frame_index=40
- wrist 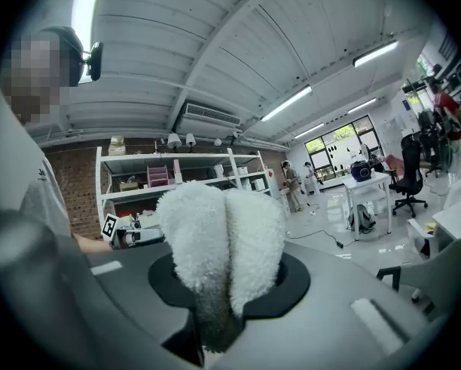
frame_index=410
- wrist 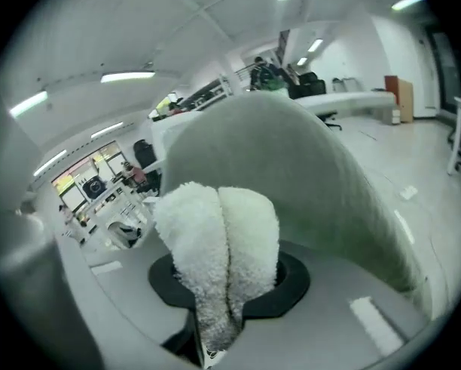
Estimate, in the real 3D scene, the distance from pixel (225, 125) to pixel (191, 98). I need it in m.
3.69m
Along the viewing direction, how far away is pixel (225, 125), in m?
0.15m
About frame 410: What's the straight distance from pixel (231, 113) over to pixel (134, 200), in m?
1.66m
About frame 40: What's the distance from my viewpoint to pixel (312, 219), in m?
2.35m
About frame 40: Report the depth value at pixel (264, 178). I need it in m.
2.76m
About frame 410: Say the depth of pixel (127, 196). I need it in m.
1.15m
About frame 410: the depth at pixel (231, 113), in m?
0.14m
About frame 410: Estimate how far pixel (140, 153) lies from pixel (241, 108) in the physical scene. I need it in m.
1.96m
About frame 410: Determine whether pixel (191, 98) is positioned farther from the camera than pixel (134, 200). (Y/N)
Y
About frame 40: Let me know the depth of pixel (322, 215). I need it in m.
2.36m
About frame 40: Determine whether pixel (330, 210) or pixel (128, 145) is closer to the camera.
pixel (128, 145)
